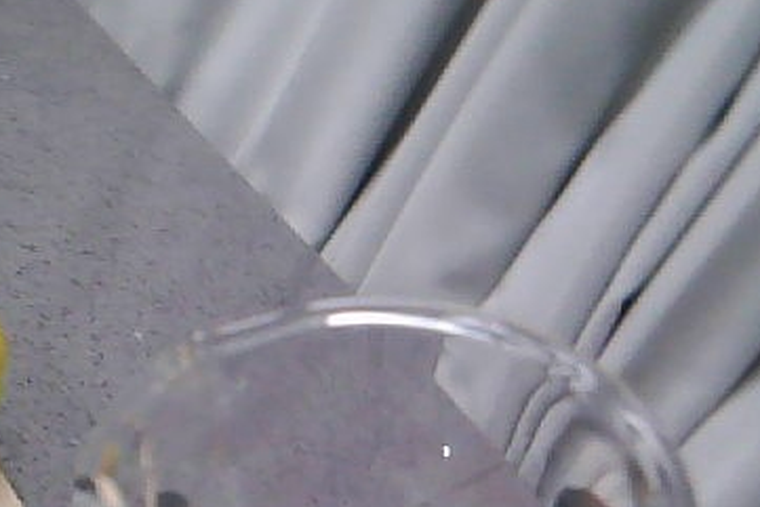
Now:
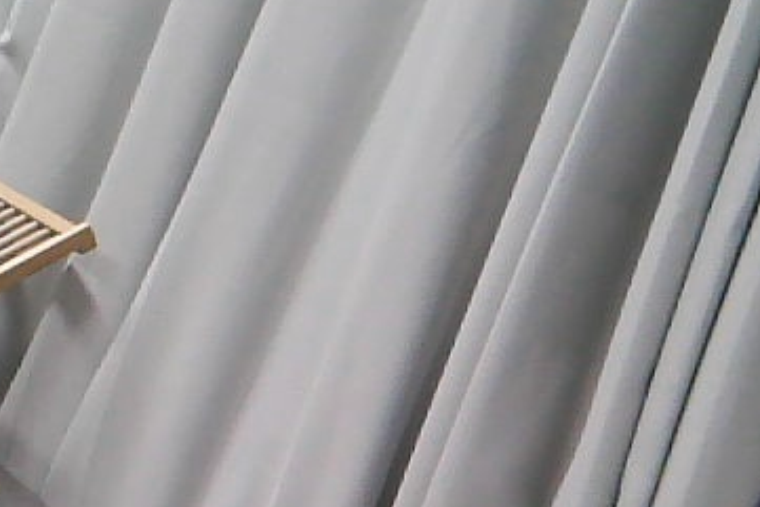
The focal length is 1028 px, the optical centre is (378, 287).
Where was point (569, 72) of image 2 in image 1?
out of view
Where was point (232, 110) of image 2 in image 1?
out of view
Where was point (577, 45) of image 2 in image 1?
out of view
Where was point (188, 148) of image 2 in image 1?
out of view
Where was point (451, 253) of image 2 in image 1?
out of view
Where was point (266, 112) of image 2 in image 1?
out of view
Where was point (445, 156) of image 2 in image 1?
out of view
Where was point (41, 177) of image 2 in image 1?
out of view
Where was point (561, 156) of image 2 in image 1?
out of view
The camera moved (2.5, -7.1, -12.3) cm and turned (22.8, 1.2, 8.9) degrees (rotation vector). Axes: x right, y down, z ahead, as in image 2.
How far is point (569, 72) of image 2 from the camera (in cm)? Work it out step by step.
Match in image 1: out of view, so can't triangulate
Depth by eye ≈ 74.0 cm
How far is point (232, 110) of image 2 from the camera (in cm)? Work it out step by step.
Match in image 1: out of view, so can't triangulate
Depth by eye ≈ 94.7 cm
